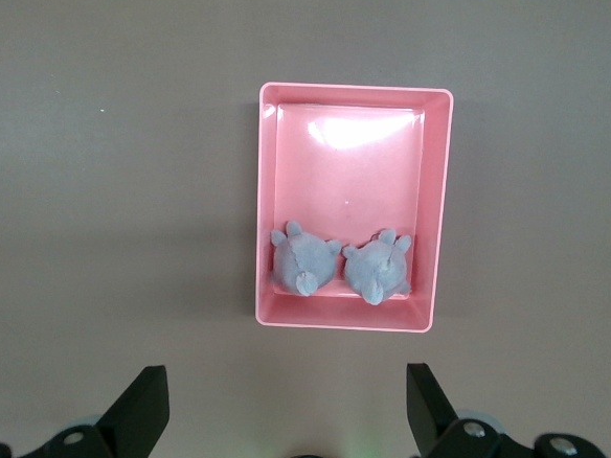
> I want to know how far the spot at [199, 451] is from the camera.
71 centimeters.
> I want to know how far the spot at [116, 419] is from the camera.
12 centimeters.
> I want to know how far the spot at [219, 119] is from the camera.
61 centimeters.
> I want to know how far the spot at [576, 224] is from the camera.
61 centimeters.
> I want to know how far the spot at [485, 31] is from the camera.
57 centimeters.
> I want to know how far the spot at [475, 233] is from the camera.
62 centimeters.
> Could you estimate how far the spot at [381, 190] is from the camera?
62 centimeters.
